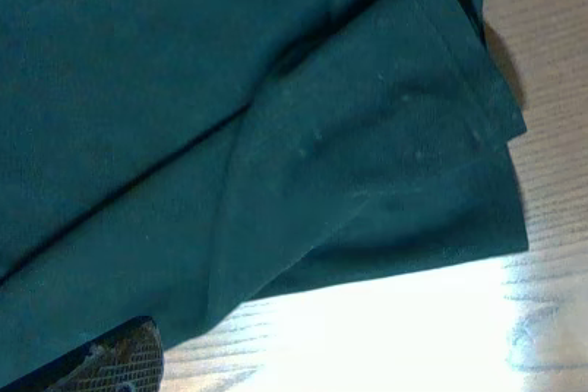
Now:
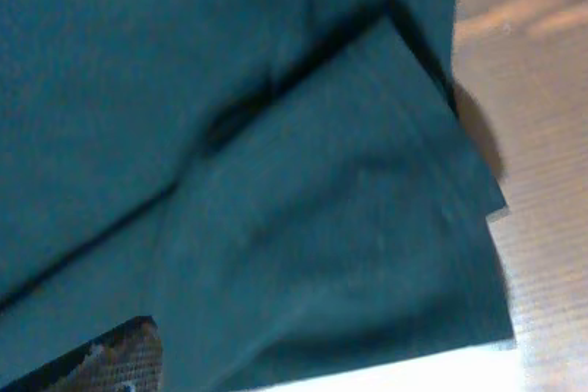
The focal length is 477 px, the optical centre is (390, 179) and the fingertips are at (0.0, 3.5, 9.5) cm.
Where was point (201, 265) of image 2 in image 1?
[267, 173]
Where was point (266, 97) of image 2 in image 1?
[327, 30]
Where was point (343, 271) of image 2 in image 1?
[386, 181]
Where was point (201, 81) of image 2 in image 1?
[272, 14]
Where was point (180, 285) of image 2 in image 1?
[249, 191]
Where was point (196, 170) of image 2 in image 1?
[266, 92]
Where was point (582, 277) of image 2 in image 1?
out of view
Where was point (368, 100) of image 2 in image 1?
[414, 33]
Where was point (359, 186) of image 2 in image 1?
[403, 107]
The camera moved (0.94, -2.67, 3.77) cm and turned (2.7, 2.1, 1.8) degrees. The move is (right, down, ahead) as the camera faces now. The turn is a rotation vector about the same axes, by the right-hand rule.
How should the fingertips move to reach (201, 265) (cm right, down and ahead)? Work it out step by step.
In image 1: (267, 173)
Lens distortion: small
Corrected for the turn = (267, 173) rotated by (-2.7, -2.1, -1.8) degrees = (248, 200)
Parallax in y = 200 - 265 = -65 px
Pixels from centre = 200 - 179 = 21 px
Depth = (focal length * move down - pixels from centre * move ahead) / parallax = (477 * (-2.67) - 21 * 3.77) / (-65) = (-1273.59 - 79.17) / (-65) = -1352.76 / (-65) = 20.8 cm
Right of the camera = (x - centre x) * depth / focal length = (201 - 390) * 20.8 / 477 = -8.2 cm
Down from the camera = (y - centre y) * depth / focal length = (265 - 179) * 20.8 / 477 = 3.8 cm
From the fingertips = (right, down, depth) - fingertips = (-8.2, 3.8, 20.8) - (0.0, 3.5, 9.5) = (-8.2, 0.3, 11.3) cm
Between the fingers? no
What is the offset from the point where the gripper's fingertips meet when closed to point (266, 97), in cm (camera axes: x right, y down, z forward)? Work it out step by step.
In image 1: (327, 30)
Lens distortion: small
Corrected for the turn = (327, 30) rotated by (-2.7, -2.1, -1.8) degrees = (306, 56)
Parallax in y = 56 - 97 = -41 px
Pixels from centre = 56 - 179 = -123 px
Depth = (focal length * move down - pixels from centre * move ahead) / parallax = (477 * (-2.67) - (-123) * 3.77) / (-41) = (-1273.59 - (-463.71)) / (-41) = -809.88 / (-41) = 19.8 cm
Right of the camera = (x - centre x) * depth / focal length = (266 - 390) * 19.8 / 477 = -5.1 cm
Down from the camera = (y - centre y) * depth / focal length = (97 - 179) * 19.8 / 477 = -3.4 cm
From the fingertips = (right, down, depth) - fingertips = (-5.1, -3.4, 19.8) - (0.0, 3.5, 9.5) = (-5.1, -6.9, 10.3) cm
Between the fingers? no
